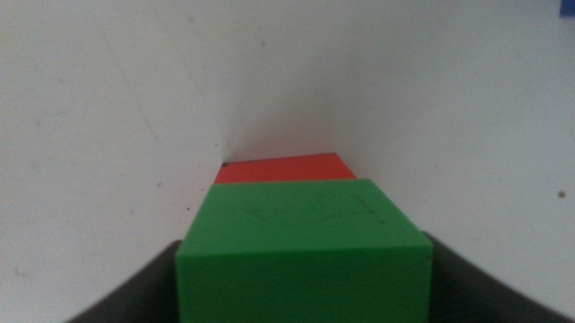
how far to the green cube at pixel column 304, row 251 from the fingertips 0.029 m
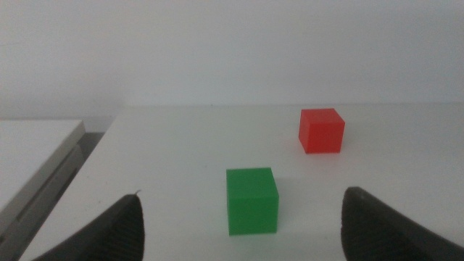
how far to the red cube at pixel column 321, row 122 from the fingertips 0.376 m
